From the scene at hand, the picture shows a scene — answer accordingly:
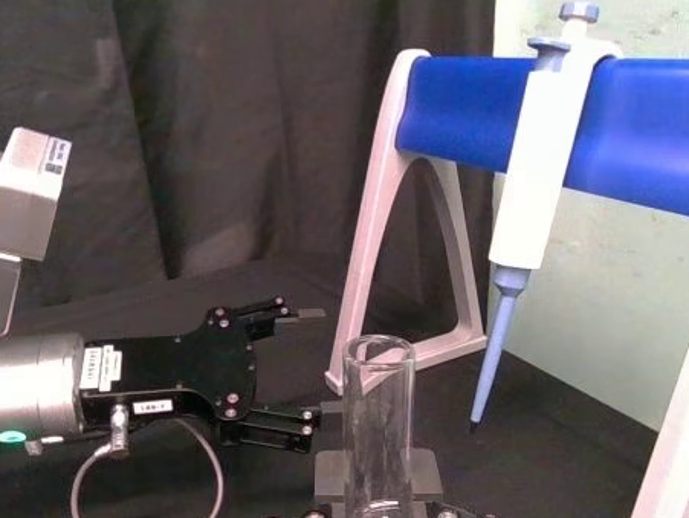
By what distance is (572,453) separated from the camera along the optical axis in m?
0.441

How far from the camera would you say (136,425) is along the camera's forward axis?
0.333m

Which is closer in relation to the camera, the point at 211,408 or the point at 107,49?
the point at 211,408

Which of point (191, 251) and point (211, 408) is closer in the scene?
point (211, 408)

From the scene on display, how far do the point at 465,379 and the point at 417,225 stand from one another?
42.5 centimetres

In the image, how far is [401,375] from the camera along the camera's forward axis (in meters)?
0.137

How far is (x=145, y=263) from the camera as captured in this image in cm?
74.5

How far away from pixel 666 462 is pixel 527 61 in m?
0.233

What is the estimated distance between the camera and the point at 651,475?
0.278 meters

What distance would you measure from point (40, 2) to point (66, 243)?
25.8cm

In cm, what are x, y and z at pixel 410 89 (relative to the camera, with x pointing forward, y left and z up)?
(45.7, -4.9, 12.7)

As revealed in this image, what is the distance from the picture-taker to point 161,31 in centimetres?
68.1

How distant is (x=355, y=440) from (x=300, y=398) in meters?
0.385

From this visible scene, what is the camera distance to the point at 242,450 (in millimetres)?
445

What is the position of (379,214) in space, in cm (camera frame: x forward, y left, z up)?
(48.4, -2.8, 3.5)

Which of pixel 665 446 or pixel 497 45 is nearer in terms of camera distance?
pixel 665 446

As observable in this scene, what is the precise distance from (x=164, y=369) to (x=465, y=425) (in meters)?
0.252

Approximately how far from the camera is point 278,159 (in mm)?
793

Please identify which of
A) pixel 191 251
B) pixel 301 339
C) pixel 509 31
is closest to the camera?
pixel 301 339

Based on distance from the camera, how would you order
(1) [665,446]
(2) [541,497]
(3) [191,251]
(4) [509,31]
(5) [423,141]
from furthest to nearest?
(4) [509,31] → (3) [191,251] → (5) [423,141] → (2) [541,497] → (1) [665,446]

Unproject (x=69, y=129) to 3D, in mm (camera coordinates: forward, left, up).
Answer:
(655, 302, 142)

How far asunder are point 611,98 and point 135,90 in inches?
21.32

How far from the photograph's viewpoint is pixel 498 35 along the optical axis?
843 millimetres
